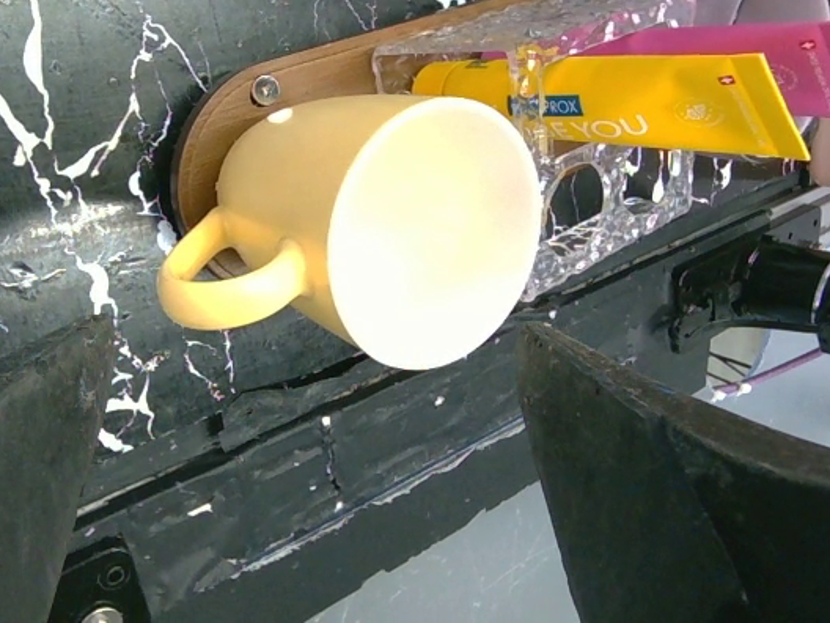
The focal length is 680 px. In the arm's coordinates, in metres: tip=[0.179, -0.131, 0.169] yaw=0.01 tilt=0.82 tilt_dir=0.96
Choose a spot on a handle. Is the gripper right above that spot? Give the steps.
Handle: pixel (225, 304)
Spot straight below the gripper: (244, 294)
Gap right in the picture: about -0.005 m
Gap up in the picture: about -0.002 m
Picture right, in the arm's axes = (cos(yaw), sin(yaw)) = (cos(0.01), sin(0.01)) = (1.000, 0.010)
Picture up, in the arm's axes = (-sin(yaw), cos(yaw)) = (-0.010, 1.000)
Move = gap right * picture right + gap up * picture up = -0.005 * (1.000, 0.010) + (-0.002) * (-0.010, 1.000) = (-0.005, -0.002) m
Target = tip + move = (0.179, -0.131) + (-0.005, -0.002) = (0.174, -0.133) m
Length of the move = sqrt((-0.005)^2 + (-0.002)^2) = 0.005 m
Lined up (within 0.02 m)? 0.005 < 0.02, so yes
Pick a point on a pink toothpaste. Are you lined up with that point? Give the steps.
Pink toothpaste: pixel (808, 49)
Spot straight below the gripper: (244, 294)
Gap right in the picture: about 0.161 m
Gap up in the picture: about 0.064 m
Picture right, in the arm's axes = (cos(yaw), sin(yaw)) = (cos(0.01), sin(0.01)) = (1.000, 0.010)
Picture up, in the arm's axes = (-sin(yaw), cos(yaw)) = (-0.010, 1.000)
Move = gap right * picture right + gap up * picture up = 0.161 * (1.000, 0.010) + 0.064 * (-0.010, 1.000) = (0.160, 0.066) m
Target = tip + move = (0.179, -0.131) + (0.160, 0.066) = (0.339, -0.065) m
Length of the move = sqrt(0.160^2 + 0.066^2) = 0.173 m
Lined up (within 0.02 m)? 0.173 >= 0.02, so no
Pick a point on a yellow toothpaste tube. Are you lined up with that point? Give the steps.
Yellow toothpaste tube: pixel (698, 103)
Spot straight below the gripper: (244, 294)
Gap right in the picture: about 0.127 m
Gap up in the picture: about 0.049 m
Picture right, in the arm's axes = (cos(yaw), sin(yaw)) = (cos(0.01), sin(0.01)) = (1.000, 0.010)
Picture up, in the arm's axes = (-sin(yaw), cos(yaw)) = (-0.010, 1.000)
Move = gap right * picture right + gap up * picture up = 0.127 * (1.000, 0.010) + 0.049 * (-0.010, 1.000) = (0.127, 0.050) m
Target = tip + move = (0.179, -0.131) + (0.127, 0.050) = (0.306, -0.081) m
Length of the move = sqrt(0.127^2 + 0.050^2) = 0.136 m
Lined up (within 0.02 m)? 0.136 >= 0.02, so no
